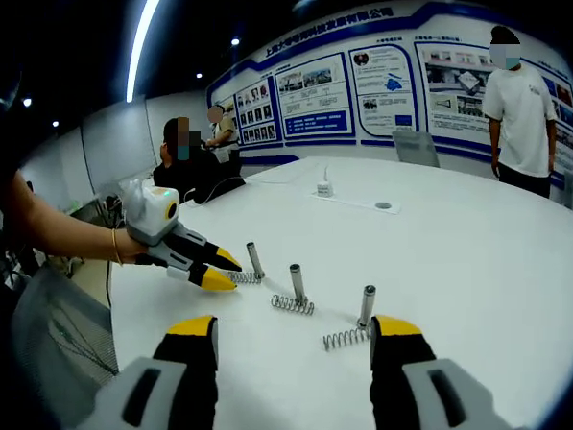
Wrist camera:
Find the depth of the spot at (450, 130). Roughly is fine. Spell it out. one hundred thirty-one centimetres
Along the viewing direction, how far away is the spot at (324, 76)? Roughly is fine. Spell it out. two hundred two centimetres
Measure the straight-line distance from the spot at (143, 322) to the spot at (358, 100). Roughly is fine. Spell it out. two hundred forty-four centimetres
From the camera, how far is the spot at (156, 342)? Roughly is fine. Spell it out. nineteen centimetres
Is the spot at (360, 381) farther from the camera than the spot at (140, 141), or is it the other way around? the spot at (140, 141)
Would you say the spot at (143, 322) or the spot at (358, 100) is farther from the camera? the spot at (358, 100)
